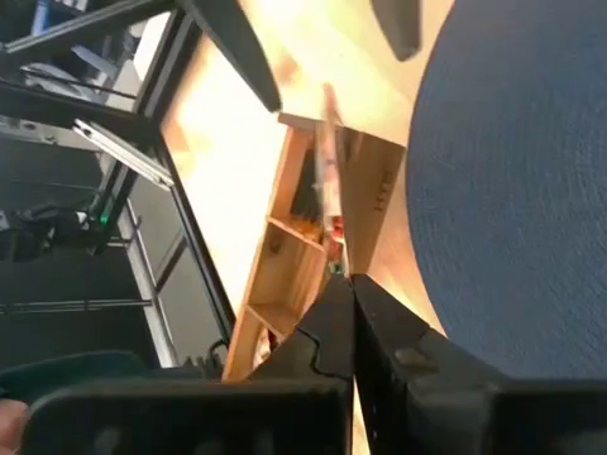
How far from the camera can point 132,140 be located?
0.595 meters

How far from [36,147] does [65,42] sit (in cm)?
310.8

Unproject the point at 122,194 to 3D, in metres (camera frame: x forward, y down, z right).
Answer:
(0.679, -0.055, -0.296)

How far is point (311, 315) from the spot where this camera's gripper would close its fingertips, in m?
0.031

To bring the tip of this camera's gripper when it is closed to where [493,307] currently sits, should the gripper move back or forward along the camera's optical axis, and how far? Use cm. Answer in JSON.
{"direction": "forward", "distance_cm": 13.4}

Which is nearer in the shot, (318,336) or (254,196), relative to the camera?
(318,336)

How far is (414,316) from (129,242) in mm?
2840

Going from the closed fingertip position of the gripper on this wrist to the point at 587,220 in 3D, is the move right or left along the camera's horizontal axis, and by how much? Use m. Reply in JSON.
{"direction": "right", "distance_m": 0.135}

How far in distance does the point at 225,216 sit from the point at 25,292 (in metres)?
2.191

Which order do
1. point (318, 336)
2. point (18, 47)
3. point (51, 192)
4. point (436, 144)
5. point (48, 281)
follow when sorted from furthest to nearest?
1. point (51, 192)
2. point (48, 281)
3. point (18, 47)
4. point (436, 144)
5. point (318, 336)

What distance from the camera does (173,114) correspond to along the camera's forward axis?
582mm

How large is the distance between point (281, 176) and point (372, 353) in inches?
9.96

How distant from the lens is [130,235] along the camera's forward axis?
2698mm

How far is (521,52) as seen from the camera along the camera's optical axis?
0.787 ft

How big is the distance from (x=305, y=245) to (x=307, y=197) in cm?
5.0

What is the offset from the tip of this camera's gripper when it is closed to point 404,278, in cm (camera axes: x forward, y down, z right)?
(18.2, 1.8, 5.8)

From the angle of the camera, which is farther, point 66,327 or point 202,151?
point 66,327

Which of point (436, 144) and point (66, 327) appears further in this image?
point (66, 327)

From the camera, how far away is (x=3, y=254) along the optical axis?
0.652 m

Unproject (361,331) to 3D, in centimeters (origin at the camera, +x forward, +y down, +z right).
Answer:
(8.6, 2.2, 1.2)

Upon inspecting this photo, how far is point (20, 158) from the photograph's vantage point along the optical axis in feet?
9.499

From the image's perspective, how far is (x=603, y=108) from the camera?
0.208m

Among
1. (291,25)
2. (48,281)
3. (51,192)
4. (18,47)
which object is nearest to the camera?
(291,25)

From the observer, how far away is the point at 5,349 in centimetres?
193.4

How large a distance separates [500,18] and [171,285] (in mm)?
2250

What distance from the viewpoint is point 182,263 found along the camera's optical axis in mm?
2203

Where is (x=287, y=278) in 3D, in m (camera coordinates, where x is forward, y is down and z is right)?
(0.361, 0.045, -0.014)
